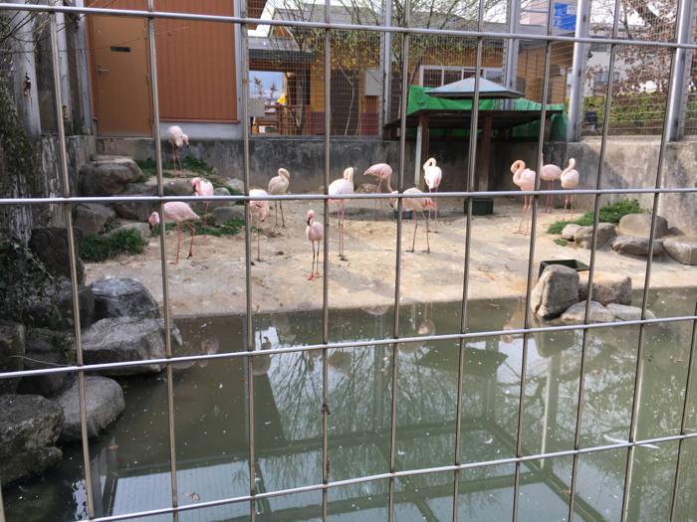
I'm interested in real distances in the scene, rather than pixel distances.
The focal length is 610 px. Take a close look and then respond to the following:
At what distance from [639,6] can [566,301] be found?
14.2 ft

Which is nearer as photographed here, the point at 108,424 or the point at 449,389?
the point at 108,424

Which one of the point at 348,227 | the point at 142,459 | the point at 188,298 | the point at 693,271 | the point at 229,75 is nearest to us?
the point at 142,459

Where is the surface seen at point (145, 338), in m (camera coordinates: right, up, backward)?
(-1.08, -0.41, -3.23)

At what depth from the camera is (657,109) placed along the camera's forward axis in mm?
7035

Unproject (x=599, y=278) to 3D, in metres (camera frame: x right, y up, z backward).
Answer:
(1.95, -0.14, -4.72)

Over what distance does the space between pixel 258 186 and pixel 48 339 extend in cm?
620

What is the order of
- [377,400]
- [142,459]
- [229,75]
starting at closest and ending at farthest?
[142,459] < [377,400] < [229,75]

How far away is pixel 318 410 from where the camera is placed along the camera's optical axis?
9.83ft

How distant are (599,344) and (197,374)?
100 inches

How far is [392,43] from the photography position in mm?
9688

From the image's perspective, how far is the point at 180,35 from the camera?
8.78m

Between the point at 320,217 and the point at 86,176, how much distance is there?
2.79 metres

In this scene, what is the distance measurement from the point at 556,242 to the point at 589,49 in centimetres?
322

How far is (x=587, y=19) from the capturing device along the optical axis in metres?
7.78

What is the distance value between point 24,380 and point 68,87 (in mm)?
5582

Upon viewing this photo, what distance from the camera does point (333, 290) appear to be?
16.5ft

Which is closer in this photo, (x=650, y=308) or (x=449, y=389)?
(x=449, y=389)

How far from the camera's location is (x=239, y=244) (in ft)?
21.1

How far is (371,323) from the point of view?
4.36 metres

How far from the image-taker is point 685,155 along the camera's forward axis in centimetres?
634

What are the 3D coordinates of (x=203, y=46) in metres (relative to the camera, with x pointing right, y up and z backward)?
(-2.13, 3.16, -8.91)

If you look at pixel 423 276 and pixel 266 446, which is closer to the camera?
pixel 266 446
